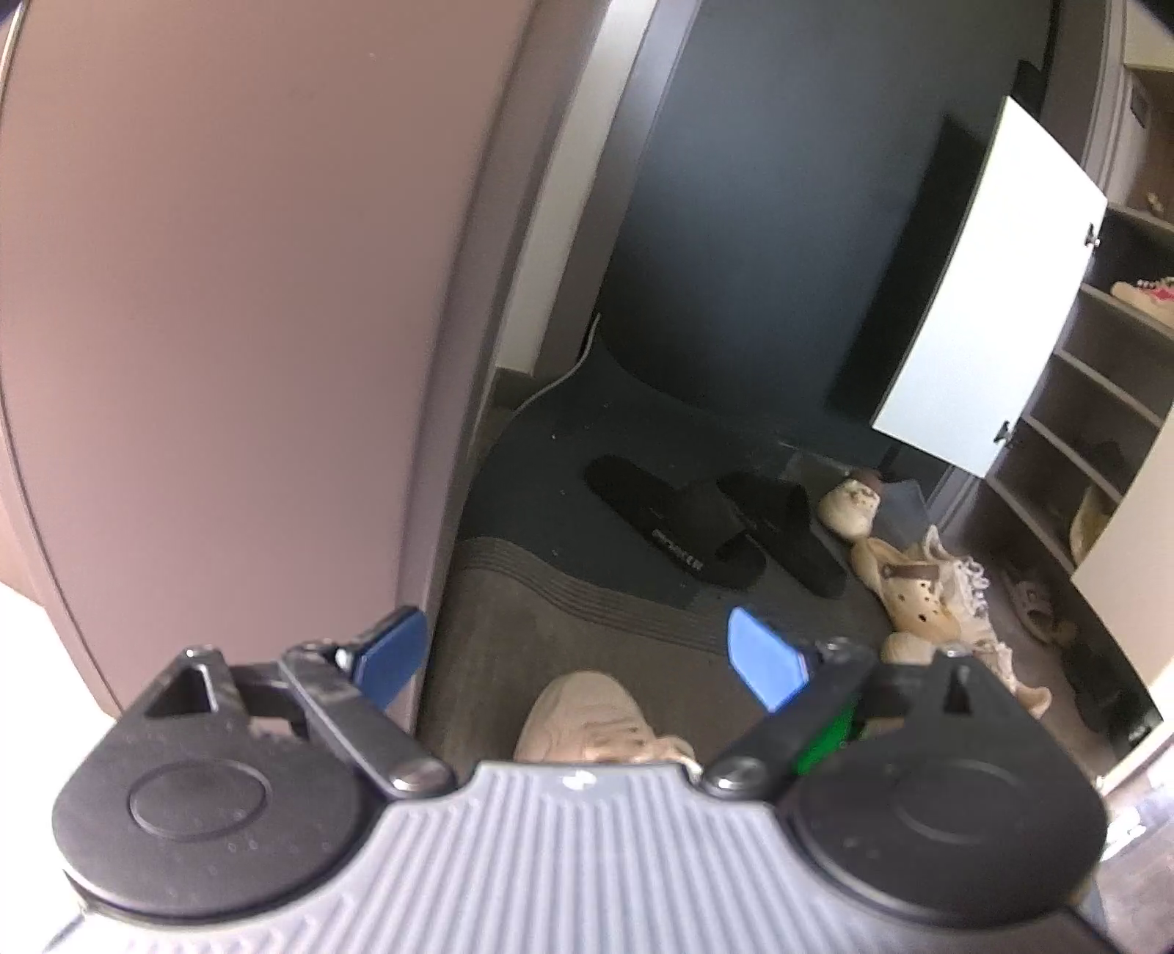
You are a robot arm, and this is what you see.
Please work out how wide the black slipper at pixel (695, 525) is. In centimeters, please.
approximately 11.4 cm
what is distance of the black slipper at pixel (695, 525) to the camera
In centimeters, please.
approximately 70.6 cm
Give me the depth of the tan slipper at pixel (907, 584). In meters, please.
approximately 0.715 m
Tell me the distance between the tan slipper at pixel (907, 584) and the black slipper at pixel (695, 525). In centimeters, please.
approximately 35.6 cm
